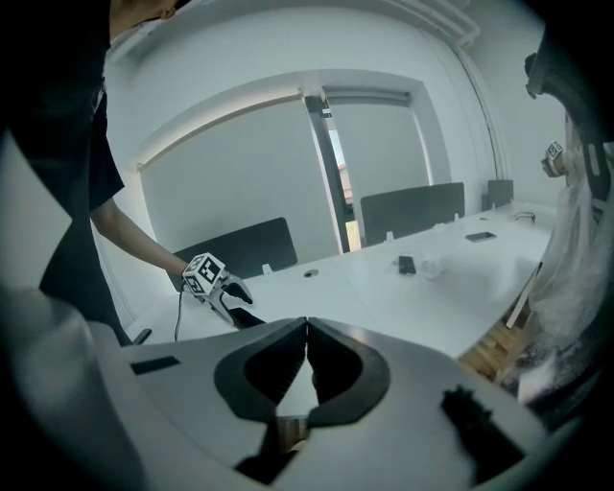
<question>What's nearer the camera in this picture, the surface at (243, 313) or the surface at (243, 255)?</question>
<answer>The surface at (243, 313)</answer>
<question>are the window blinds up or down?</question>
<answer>The blinds are pulled down, with just a narrow gap between them.</answer>
<question>Check whether the distance from the camera to the spot @ (246, 318) is below 800 millimetres.</question>
<answer>Yes</answer>
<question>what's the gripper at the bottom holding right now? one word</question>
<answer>Nothing</answer>
<question>What's the distance to the surface at (393, 251) from the camera position, in mm? Roughly is fine.</question>
<answer>Approx. 591 millimetres</answer>
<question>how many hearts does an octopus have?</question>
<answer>An octopus has three hearts.</answer>
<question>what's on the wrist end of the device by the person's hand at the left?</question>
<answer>a cube with black-and-white markers</answer>
